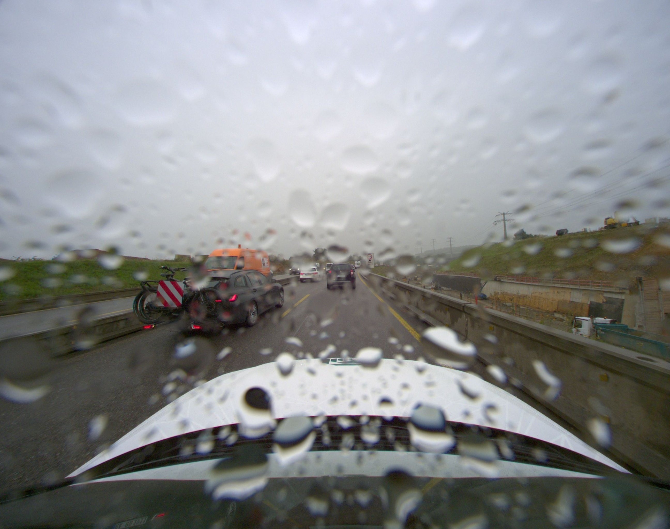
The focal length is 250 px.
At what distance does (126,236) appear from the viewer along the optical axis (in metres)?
4.41

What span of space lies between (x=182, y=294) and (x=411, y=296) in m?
6.06

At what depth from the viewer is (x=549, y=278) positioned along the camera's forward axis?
1840 inches

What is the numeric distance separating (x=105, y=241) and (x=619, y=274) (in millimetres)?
58024

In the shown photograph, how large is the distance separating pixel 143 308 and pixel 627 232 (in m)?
72.0

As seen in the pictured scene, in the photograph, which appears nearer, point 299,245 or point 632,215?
point 299,245

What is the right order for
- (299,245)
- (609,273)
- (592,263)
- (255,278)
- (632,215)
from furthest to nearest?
(632,215) > (592,263) > (609,273) > (299,245) > (255,278)

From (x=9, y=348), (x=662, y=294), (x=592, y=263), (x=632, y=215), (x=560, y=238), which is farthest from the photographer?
(x=560, y=238)

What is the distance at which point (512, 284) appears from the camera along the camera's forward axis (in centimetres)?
6017

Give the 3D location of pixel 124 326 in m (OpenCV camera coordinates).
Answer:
(-3.67, 1.06, 4.28)

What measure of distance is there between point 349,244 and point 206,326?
99.0 ft

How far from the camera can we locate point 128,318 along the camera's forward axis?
431 cm

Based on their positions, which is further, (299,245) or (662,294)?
(662,294)

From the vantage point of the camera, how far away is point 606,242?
4874cm

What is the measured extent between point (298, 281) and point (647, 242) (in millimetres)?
57378

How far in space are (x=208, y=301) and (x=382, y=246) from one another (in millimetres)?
30750

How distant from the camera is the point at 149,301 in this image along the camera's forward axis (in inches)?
179

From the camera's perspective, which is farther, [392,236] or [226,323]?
[392,236]

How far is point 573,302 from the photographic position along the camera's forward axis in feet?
136

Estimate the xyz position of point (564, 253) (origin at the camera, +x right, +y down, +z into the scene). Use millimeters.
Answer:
(51173, -2277, 57181)

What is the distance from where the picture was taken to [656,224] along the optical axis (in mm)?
46537

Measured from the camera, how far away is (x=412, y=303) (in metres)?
7.71

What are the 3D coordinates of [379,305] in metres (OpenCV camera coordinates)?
(5.33, 5.72, 33.77)
